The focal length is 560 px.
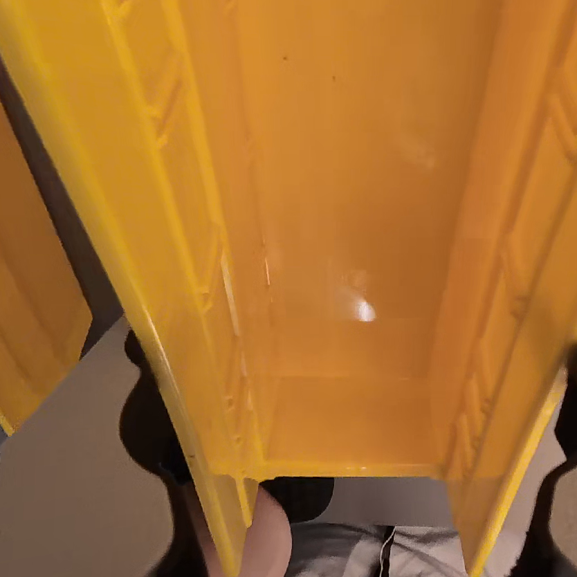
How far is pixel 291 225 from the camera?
0.787ft

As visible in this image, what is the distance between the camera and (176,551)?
0.232ft

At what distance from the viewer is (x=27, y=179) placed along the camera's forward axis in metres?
0.27

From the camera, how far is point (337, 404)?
0.28 metres

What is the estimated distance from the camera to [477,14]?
17.8 cm

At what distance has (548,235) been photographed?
127mm

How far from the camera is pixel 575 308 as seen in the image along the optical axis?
11.3cm
